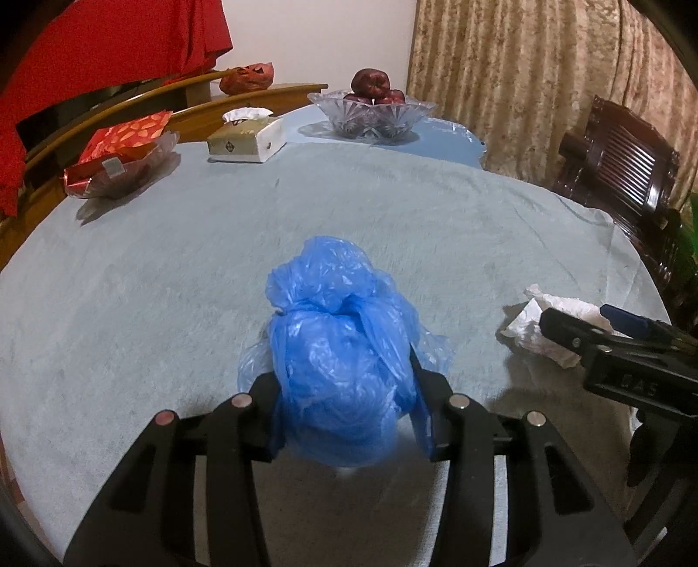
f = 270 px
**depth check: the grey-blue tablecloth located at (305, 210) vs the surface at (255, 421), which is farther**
grey-blue tablecloth located at (305, 210)

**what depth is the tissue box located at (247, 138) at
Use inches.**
13.3

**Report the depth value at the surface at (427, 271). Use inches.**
8.1

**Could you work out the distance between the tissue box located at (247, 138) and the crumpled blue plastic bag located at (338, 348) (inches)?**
15.0

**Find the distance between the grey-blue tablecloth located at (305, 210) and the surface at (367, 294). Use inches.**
7.3

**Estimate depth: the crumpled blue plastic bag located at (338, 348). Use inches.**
3.4

